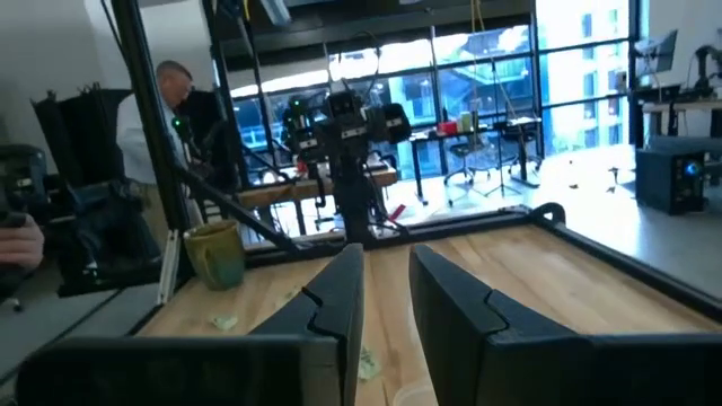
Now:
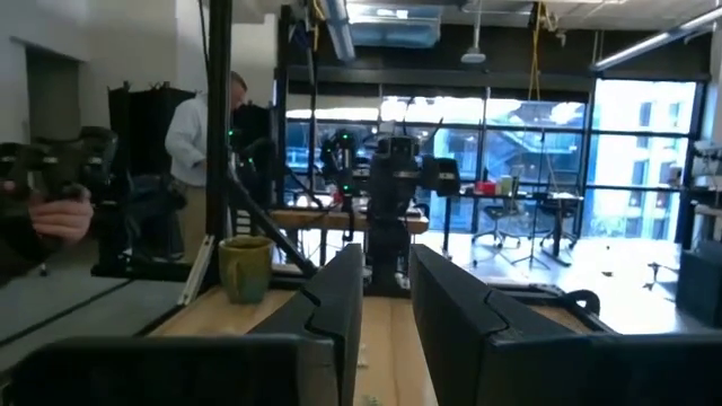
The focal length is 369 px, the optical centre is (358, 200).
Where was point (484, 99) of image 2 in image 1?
[430, 39]
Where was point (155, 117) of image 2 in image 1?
[93, 124]
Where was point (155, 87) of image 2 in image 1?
[84, 91]
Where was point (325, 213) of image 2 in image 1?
[292, 185]
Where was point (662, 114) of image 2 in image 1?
[603, 22]
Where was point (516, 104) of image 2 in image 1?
[463, 38]
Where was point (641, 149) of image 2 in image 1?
[588, 61]
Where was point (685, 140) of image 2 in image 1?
[626, 43]
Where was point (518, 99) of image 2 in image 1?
[464, 33]
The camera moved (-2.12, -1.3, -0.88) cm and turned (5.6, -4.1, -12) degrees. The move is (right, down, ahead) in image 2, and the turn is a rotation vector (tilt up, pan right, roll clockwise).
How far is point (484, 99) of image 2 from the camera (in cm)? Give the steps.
In image 1: (430, 39)
Lens distortion: small
Corrected for the turn = (430, 39) rotated by (-5.6, 4.1, 12) degrees = (483, 98)
Shift in x = 483 − 484 = -1 px, too small to triangulate
Depth ≈ 455.8 cm
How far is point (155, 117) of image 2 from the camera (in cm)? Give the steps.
In image 1: (93, 124)
Lens distortion: small
Corrected for the turn = (93, 124) rotated by (-5.6, 4.1, 12) degrees = (152, 116)
Shift in x = 152 − 155 = -3 px, too small to triangulate
Depth ≈ 335.7 cm
